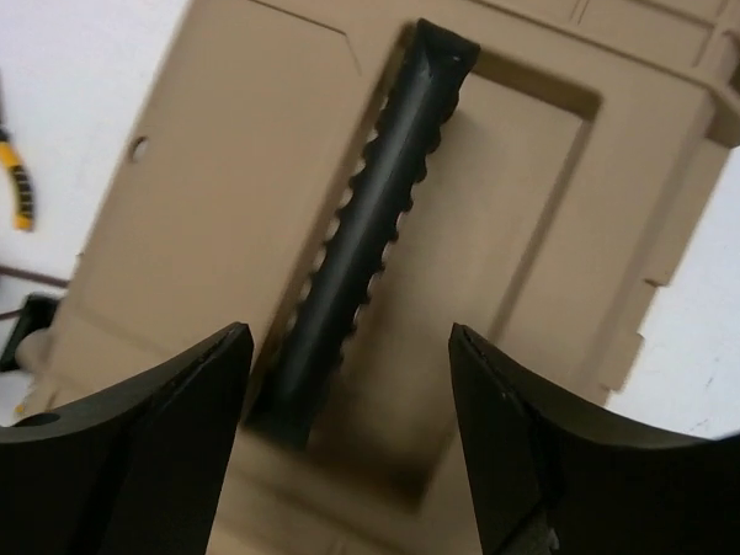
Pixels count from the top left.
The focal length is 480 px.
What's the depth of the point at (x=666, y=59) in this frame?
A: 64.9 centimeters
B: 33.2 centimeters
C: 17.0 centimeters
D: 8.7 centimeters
C
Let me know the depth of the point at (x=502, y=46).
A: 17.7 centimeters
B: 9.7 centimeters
A
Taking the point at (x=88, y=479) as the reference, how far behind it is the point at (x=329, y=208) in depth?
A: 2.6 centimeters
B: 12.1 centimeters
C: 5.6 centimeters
B
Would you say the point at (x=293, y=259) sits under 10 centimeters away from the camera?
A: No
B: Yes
A
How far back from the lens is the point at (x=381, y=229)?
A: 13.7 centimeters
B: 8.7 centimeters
A
